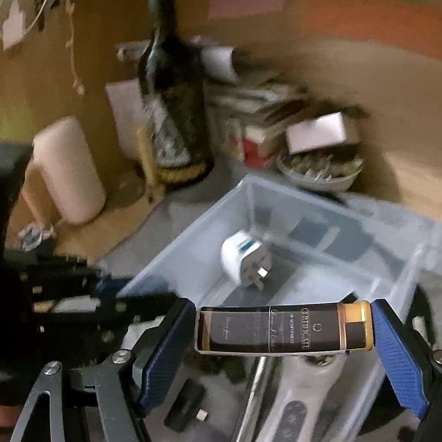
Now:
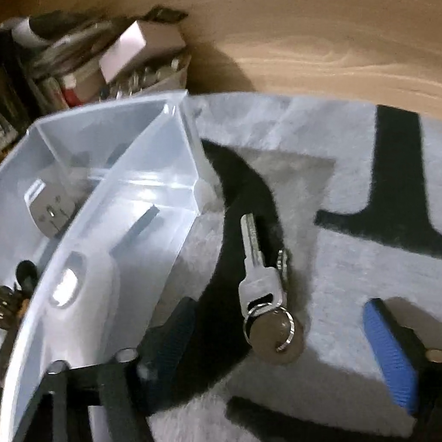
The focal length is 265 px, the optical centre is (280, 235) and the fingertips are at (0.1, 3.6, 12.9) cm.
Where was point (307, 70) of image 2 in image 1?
out of view
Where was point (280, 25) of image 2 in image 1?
[438, 157]
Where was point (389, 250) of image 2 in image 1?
out of view
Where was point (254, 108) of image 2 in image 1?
[410, 224]
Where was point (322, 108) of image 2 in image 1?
out of view
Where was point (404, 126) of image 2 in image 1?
out of view
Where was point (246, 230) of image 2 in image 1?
[419, 329]
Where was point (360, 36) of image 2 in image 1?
out of view
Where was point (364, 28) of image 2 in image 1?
out of view
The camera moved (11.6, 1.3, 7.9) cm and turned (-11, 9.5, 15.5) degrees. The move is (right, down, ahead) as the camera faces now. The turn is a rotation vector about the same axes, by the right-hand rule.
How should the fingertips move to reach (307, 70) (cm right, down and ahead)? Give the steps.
Same point in image 1: out of view, so can't triangulate
Depth by eye ≈ 23.8 cm
Right of the camera ≈ 2.8 cm
Down from the camera ≈ -17.3 cm
Offset = (right, down, depth) − fingertips = (2.8, -17.3, 23.8) − (0.1, 3.6, 12.9) = (2.7, -20.9, 10.9) cm
Would the fingertips close on that exact spot? no
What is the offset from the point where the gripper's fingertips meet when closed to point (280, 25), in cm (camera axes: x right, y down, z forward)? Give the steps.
Same point in image 1: (438, 157)
Lens distortion: too large to triangulate
Depth by eye ≈ 20.2 cm
Right of the camera ≈ 0.0 cm
Down from the camera ≈ -21.0 cm
Offset = (right, down, depth) − fingertips = (0.0, -21.0, 20.2) − (0.1, 3.6, 12.9) = (-0.1, -24.6, 7.3) cm
Would the fingertips close on that exact spot? no
